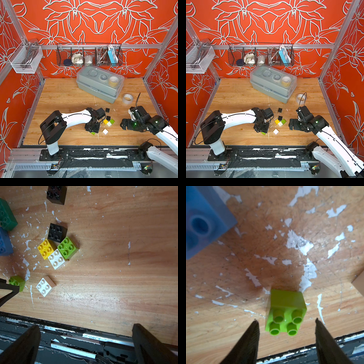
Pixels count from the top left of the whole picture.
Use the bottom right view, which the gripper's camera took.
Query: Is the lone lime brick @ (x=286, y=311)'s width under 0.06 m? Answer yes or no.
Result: Yes.
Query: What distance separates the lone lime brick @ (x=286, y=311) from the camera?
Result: Along the camera's viewing axis, the lone lime brick @ (x=286, y=311) is 0.092 m out.
